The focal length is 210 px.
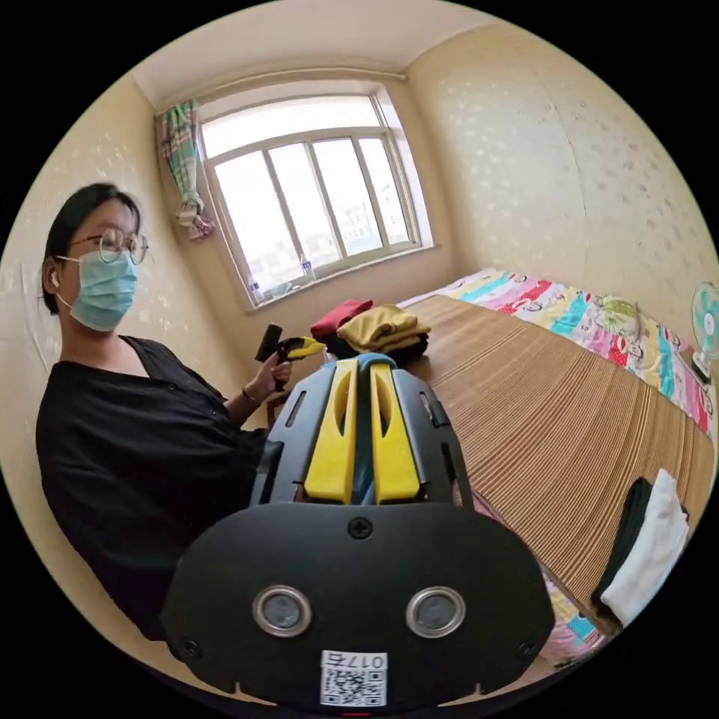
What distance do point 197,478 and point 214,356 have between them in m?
1.235

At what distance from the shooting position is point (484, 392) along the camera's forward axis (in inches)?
26.07

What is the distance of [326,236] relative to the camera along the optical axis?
171.5cm

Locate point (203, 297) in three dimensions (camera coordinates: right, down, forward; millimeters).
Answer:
(-1212, -528, 1316)

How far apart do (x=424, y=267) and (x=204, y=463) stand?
7.415ft

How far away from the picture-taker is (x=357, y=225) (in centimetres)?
178.2

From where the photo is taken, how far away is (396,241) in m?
2.015

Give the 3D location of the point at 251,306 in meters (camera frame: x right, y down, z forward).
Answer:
(-0.885, -0.483, 1.549)

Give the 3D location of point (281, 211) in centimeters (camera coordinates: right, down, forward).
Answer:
(-67.3, -134.3, 146.6)

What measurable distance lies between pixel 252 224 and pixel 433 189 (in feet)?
5.901

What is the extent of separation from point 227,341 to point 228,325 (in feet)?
0.432

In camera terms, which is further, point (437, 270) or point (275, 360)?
point (437, 270)

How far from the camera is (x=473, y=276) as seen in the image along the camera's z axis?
64.96 inches

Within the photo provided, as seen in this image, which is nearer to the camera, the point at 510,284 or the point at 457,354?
the point at 457,354

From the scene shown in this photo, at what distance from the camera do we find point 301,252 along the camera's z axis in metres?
1.664

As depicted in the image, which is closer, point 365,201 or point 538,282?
point 538,282

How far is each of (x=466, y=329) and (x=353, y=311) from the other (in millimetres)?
605

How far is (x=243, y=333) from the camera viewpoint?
1.614m

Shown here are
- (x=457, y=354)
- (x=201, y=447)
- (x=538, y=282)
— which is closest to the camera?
(x=201, y=447)

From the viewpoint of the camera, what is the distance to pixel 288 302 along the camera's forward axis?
1.668 metres

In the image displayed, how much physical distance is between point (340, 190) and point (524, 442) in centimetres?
226.8

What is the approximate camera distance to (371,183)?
1.631 metres

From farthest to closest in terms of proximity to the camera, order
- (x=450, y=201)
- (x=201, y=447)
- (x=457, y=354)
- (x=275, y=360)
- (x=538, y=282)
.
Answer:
(x=450, y=201) > (x=538, y=282) > (x=457, y=354) > (x=275, y=360) > (x=201, y=447)
